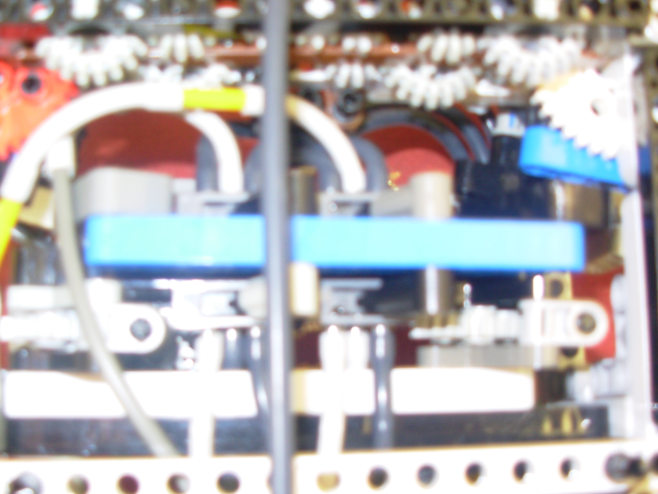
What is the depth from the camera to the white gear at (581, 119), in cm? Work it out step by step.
Edges: (592, 68), (592, 154)
True size across the view ≈ 1.7 cm
Size in the image = 154 - 68 = 86 px
Focal length ≈ 990 px
Distance from the camera = focal length * true size / size in the image = 990 * 1.7 / 86 = 19.6 cm
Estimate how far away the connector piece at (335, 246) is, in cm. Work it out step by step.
Edges: (83, 243), (585, 243)
True size across the view ≈ 8.9 cm
Size in the image = 585 - 83 = 502 px
Distance from the camera = focal length * true size / size in the image = 990 * 8.9 / 502 = 17.6 cm
